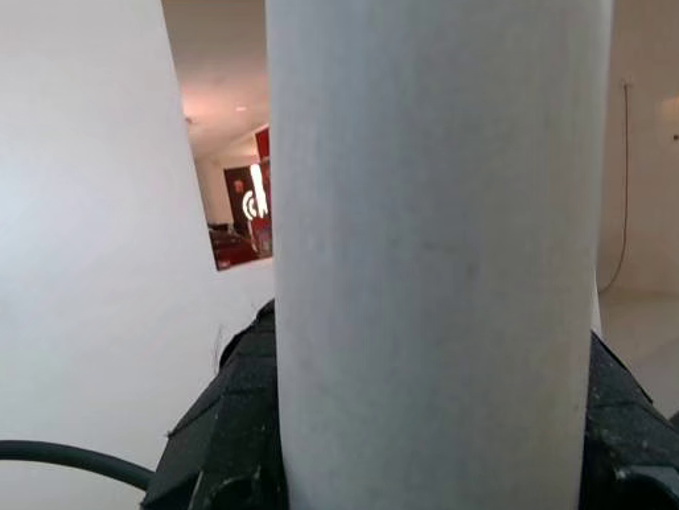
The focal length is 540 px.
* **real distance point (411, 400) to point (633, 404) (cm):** 3
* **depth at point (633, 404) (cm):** 6
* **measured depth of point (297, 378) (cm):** 6
